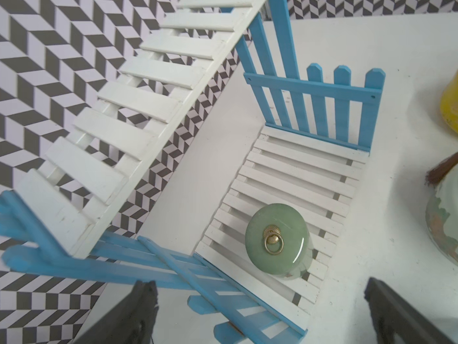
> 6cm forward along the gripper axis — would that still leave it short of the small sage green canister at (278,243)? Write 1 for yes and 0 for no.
1
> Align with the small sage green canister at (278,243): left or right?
right
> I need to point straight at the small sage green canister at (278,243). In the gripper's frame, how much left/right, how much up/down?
3.3cm right, then 11.4cm down
